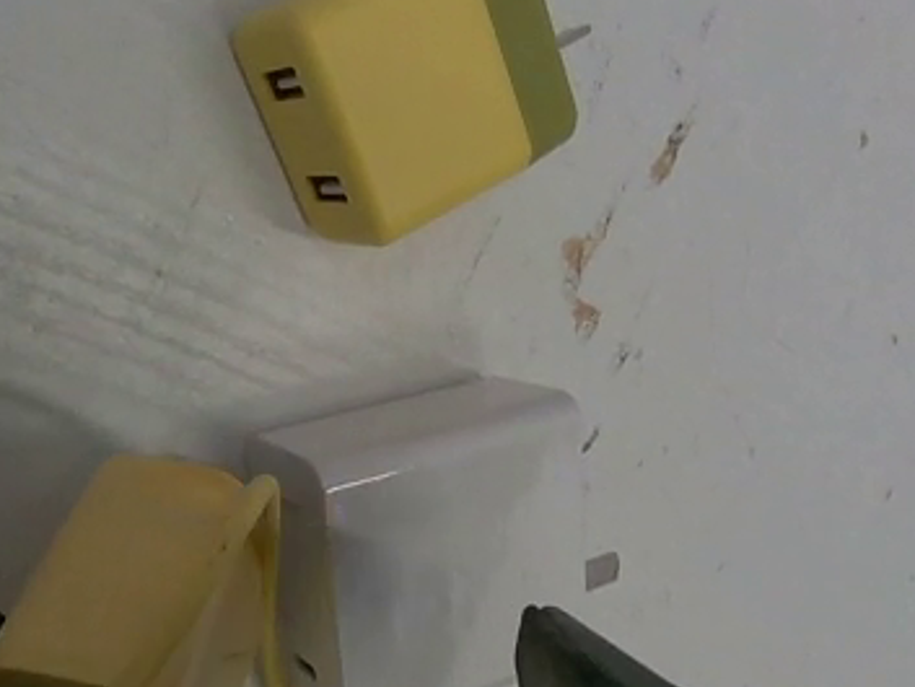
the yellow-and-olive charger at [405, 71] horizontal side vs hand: right
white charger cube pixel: [423, 563]
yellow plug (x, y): [125, 654]
